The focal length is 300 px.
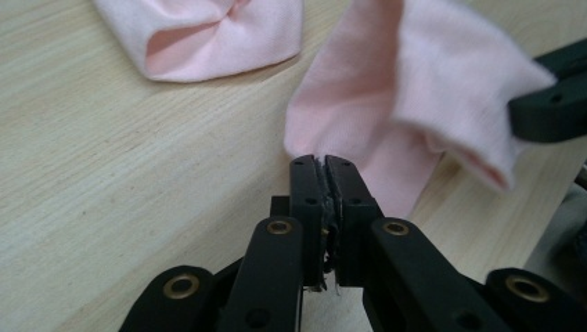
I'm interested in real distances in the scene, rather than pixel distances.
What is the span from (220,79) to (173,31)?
0.090 feet

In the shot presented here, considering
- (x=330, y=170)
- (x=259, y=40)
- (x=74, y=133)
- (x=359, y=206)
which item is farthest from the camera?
(x=259, y=40)

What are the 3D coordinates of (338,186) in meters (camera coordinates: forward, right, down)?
(0.085, 0.013, 0.006)

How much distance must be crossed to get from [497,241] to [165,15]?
17.7 centimetres

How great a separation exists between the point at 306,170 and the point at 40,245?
93mm

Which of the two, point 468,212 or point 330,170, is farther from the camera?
point 468,212

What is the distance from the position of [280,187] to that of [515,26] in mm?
195

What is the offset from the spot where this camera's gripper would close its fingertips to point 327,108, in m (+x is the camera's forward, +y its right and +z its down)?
(0.012, 0.004, -0.031)

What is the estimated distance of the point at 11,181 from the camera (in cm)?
10.7

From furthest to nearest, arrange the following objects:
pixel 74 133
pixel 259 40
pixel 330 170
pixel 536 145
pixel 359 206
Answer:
1. pixel 536 145
2. pixel 259 40
3. pixel 74 133
4. pixel 330 170
5. pixel 359 206

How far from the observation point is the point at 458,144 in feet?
0.310

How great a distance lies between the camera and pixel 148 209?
0.111 metres

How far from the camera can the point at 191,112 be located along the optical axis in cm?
13.0

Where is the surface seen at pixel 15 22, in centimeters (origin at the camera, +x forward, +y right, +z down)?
(13.1, -12.1, -6.3)

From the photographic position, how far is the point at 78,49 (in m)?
0.131

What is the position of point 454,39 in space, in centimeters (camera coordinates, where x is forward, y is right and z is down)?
(7.8, 4.2, -3.3)

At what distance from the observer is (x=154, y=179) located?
0.116 meters

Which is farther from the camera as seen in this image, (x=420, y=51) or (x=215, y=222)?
(x=215, y=222)

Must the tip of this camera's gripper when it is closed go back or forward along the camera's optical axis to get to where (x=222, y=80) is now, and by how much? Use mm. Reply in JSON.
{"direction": "forward", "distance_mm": 25}

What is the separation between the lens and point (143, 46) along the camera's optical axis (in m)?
0.119

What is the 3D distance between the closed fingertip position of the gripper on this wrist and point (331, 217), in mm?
33

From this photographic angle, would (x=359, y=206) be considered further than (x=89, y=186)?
No

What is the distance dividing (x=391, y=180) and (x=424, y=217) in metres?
0.024

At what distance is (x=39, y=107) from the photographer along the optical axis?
0.389 ft

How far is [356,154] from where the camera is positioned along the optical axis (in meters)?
0.119

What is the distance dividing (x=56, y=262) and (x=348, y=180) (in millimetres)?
100

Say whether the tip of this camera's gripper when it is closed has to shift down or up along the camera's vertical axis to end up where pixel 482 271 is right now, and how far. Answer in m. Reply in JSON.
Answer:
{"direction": "down", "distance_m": 0.037}
